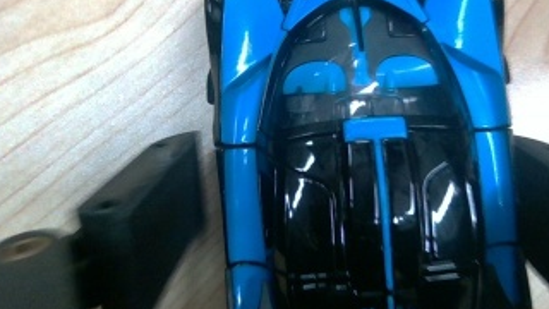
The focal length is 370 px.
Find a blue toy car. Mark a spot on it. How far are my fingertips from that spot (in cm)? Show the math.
Where the fingertips would meet: at (345, 167), depth ≈ 11.4 cm
Blue toy car: at (357, 78), depth ≈ 7.4 cm
Forward = object depth - fingertip depth = 7.4 - 11.4 = -4.0 cm
Right of the fingertips ≈ -0.1 cm
Down from the fingertips ≈ -2.0 cm
Straight-line distance = √(forward² + right² + down²) = √((-4.0)² + (-0.1)² + (-2.0)²) = 4.5 cm
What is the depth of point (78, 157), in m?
0.103
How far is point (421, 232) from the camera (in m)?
0.064
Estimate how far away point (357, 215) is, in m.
0.063
